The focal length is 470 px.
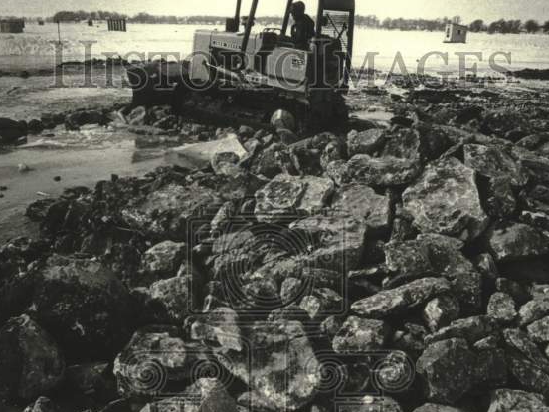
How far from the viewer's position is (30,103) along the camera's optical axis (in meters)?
8.31

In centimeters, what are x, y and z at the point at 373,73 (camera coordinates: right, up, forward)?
(263, 353, 1266)

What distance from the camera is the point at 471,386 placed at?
2673 millimetres

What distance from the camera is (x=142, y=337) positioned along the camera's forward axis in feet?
9.50

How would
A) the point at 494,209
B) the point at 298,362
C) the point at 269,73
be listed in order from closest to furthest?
the point at 298,362 → the point at 494,209 → the point at 269,73

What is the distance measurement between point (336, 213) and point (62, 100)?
25.1 feet

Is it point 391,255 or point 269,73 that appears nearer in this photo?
point 391,255

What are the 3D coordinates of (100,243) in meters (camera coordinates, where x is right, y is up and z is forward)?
(-1.43, -0.31, 3.90)

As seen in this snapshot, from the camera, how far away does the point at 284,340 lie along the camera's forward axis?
2773mm

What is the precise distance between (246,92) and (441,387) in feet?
18.2

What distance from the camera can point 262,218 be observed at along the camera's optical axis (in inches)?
141

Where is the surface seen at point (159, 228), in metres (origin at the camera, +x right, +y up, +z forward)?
(-0.91, -0.18, 3.75)

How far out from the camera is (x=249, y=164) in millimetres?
4704

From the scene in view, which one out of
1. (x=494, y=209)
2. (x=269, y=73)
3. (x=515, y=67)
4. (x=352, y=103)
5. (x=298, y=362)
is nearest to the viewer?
(x=298, y=362)

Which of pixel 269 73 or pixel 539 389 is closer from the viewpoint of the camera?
pixel 539 389

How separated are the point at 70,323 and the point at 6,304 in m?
0.47

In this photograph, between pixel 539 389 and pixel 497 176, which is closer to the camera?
pixel 539 389

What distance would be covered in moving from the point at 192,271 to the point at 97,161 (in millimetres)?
3491

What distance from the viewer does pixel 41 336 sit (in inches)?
110

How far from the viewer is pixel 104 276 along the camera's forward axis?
10.1 feet

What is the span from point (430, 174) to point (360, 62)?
534 cm

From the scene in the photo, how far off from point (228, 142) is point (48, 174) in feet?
8.30

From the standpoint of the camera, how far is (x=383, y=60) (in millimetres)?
8141
